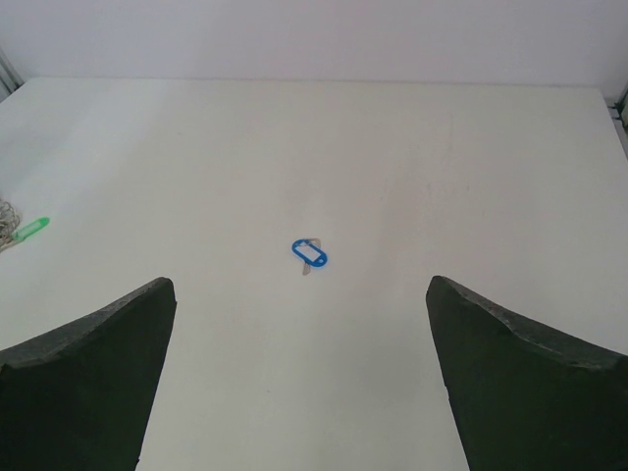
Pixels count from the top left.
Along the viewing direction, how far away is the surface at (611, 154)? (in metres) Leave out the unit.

0.559

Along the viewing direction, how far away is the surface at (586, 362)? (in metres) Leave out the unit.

0.076

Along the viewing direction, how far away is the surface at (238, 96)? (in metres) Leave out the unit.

0.742

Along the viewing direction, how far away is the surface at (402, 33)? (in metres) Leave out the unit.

0.661

